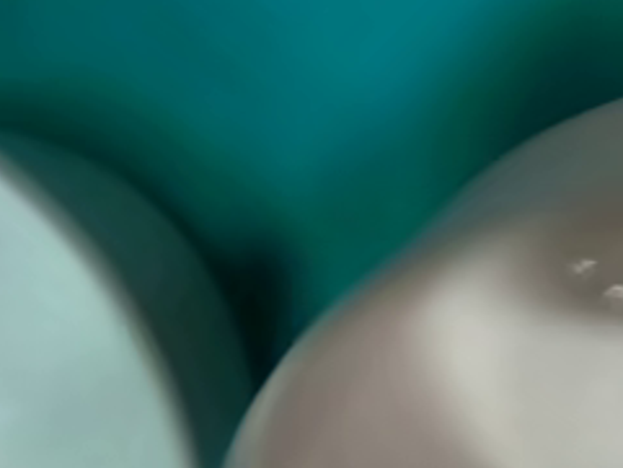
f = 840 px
camera to the point at (401, 414) distance pls
(Unit: centimetres) Digits only.
Answer: 13.3
camera to the point at (394, 195) distance pls
(Unit: centimetres) Digits only.
Answer: 15.3
camera to the point at (267, 171) distance pls
(Unit: centimetres) Digits only.
Answer: 16.1
